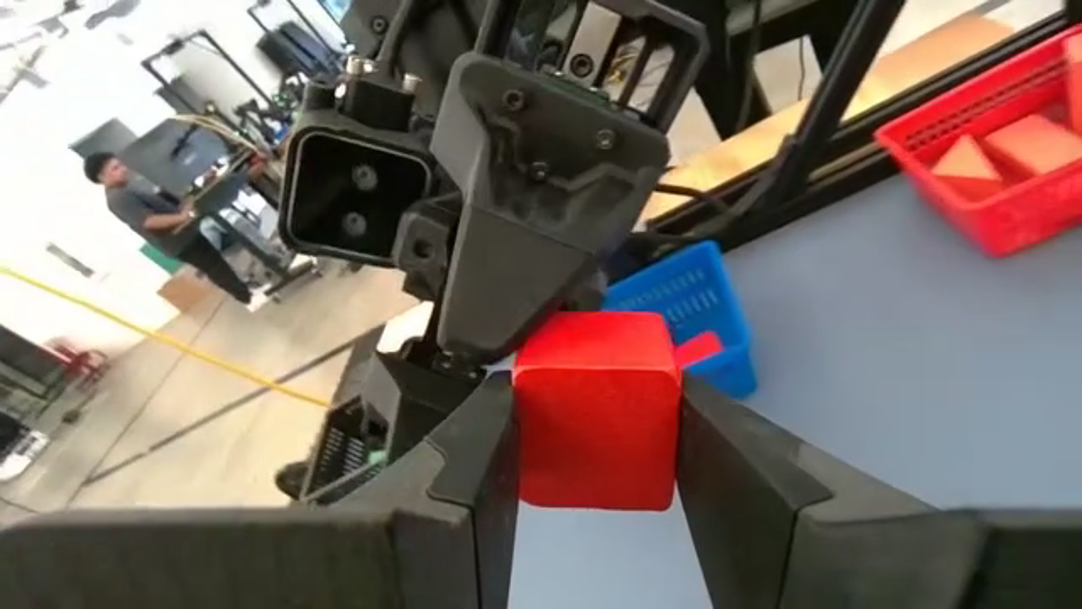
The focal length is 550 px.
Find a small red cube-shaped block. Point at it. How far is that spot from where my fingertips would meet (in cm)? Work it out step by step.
Where the fingertips would meet: at (596, 405), depth ~ 11.0 cm
Small red cube-shaped block: at (595, 378), depth ~ 9.7 cm
Ahead = object depth - fingertip depth = 9.7 - 11.0 = -1.3 cm
Right of the fingertips ~ -0.1 cm
Down from the fingertips ~ -0.7 cm
Straight-line distance = sqrt(ahead**2 + right**2 + down**2) = sqrt((-1.3)**2 + (-0.1)**2 + (-0.7)**2) = 1.5 cm
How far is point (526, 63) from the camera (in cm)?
13.7
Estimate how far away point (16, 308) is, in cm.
506.1
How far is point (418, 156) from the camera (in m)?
0.175
